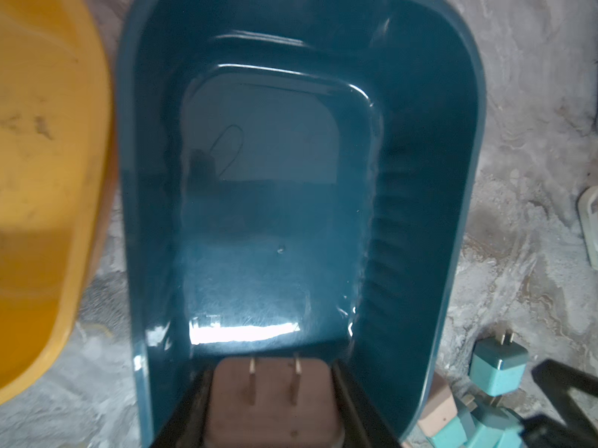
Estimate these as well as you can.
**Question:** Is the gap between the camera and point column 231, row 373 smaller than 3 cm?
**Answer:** no

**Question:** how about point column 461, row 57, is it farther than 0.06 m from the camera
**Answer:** yes

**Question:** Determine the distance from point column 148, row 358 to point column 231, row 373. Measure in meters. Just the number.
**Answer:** 0.050

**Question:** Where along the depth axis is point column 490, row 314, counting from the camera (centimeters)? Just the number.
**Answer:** 28.2

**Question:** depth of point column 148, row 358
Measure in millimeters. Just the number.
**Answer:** 101

